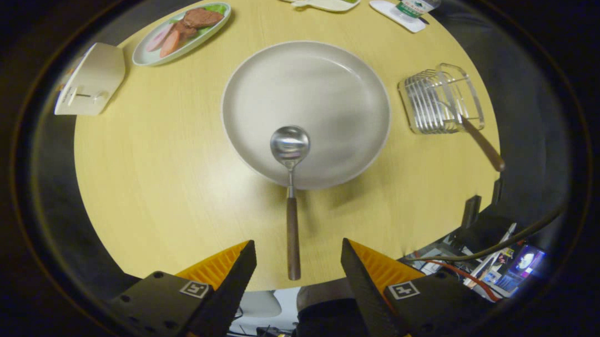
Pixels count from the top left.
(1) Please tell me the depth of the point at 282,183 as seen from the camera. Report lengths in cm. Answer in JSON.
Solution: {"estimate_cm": 20.3}
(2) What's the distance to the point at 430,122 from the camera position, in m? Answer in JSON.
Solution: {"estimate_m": 0.189}
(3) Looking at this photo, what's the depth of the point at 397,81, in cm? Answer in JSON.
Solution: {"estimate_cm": 23.3}
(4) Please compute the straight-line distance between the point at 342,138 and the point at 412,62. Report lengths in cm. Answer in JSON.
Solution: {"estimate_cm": 23.9}
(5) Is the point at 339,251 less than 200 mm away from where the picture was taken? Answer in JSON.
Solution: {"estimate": false}
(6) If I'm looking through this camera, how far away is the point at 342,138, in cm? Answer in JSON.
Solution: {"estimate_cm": 22.7}
